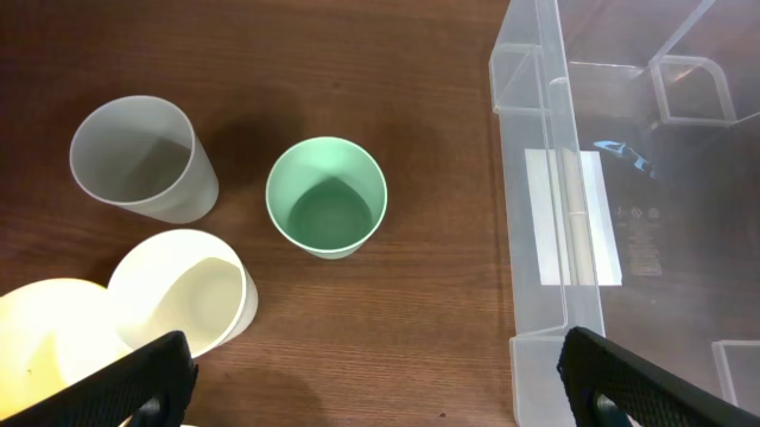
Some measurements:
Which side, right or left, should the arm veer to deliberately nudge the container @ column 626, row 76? right
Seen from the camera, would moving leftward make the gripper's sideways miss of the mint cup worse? no
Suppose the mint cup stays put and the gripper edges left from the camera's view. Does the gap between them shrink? yes
